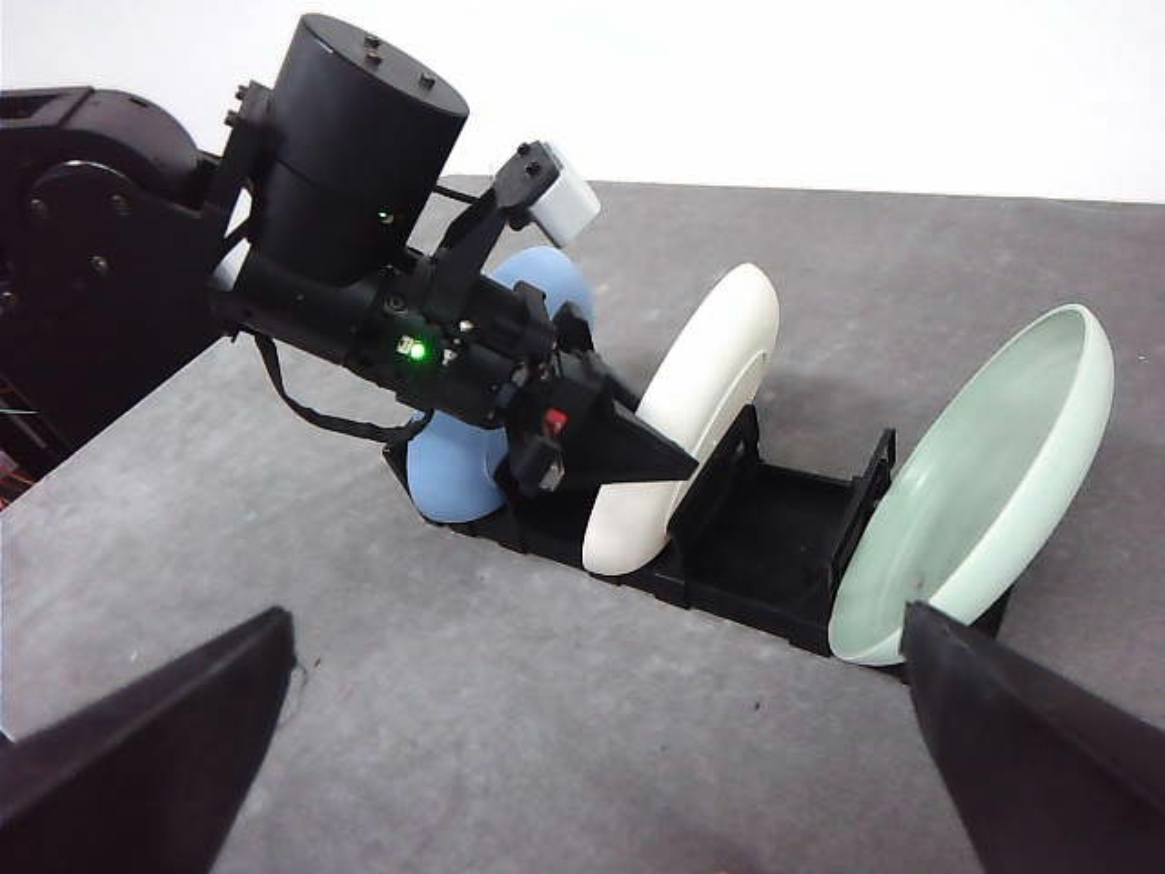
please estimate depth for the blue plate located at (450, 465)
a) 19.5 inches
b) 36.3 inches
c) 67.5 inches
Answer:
a
